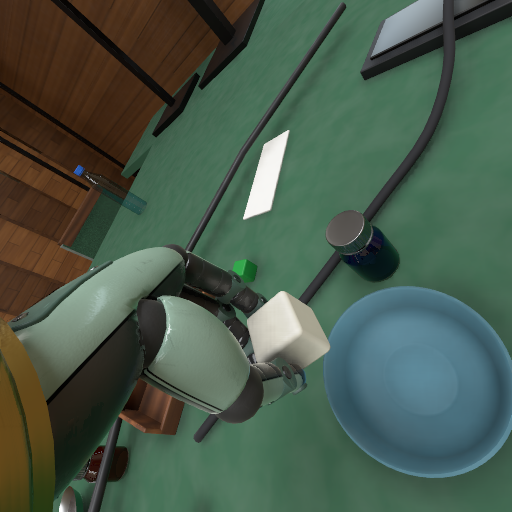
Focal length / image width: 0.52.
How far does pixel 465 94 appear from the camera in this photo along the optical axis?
0.321 meters

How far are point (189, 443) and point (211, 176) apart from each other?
0.601m

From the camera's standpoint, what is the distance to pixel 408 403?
0.720 feet

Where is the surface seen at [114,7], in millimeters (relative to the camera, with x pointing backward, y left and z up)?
(-1642, 836, 1467)

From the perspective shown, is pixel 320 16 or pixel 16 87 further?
pixel 16 87

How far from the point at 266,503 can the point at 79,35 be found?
8.493ft

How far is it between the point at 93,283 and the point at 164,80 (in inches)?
93.67

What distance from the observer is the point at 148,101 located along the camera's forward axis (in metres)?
2.182

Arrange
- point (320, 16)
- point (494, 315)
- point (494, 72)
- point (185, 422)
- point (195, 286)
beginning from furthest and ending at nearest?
1. point (320, 16)
2. point (185, 422)
3. point (494, 72)
4. point (494, 315)
5. point (195, 286)

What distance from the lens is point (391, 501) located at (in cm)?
20.6

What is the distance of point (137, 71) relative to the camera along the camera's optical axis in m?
1.431

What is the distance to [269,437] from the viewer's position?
294 millimetres

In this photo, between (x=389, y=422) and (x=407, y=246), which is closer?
(x=389, y=422)

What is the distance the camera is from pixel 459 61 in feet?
1.145

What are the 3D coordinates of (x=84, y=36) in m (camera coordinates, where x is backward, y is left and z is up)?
(-1.834, 1.131, 1.447)

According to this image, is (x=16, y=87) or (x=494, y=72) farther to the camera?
(x=16, y=87)

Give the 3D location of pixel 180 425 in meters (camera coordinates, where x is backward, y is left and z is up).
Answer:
(-0.395, 0.107, -0.241)

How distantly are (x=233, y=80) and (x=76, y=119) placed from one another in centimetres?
221.7

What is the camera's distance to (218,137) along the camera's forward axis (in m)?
0.859

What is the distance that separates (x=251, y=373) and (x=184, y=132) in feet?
4.226

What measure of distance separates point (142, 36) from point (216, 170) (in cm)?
165.1

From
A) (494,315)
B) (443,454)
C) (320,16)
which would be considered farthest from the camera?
(320,16)

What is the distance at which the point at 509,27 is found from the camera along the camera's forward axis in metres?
0.321
